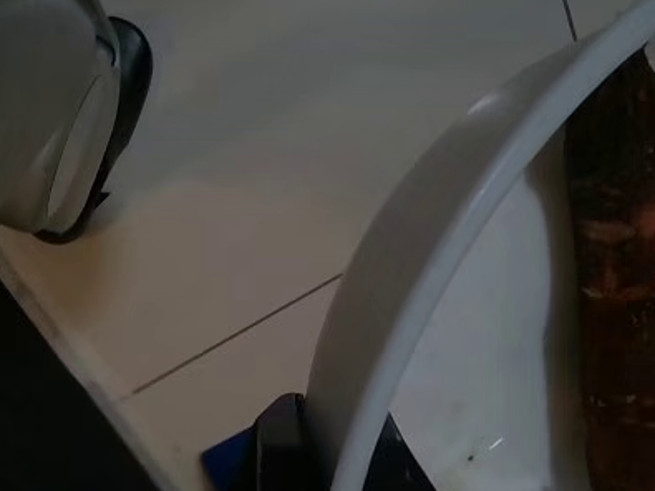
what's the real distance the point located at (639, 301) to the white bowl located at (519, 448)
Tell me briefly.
Somewhere around 40 millimetres.
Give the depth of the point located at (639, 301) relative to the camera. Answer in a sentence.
That's 124 millimetres.
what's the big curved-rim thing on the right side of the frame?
It's a white bowl or deep plate, partly out of frame.
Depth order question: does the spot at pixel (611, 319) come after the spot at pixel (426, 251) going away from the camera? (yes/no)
yes
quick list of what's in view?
white dish, rough brown item, tiled floor, black gripper parts, pale object with black edge
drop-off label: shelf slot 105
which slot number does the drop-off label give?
The label gives slot 105.
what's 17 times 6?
It's 102
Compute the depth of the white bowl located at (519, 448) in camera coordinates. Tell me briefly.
Close to 141 millimetres.
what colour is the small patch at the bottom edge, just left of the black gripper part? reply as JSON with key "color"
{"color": "blue"}
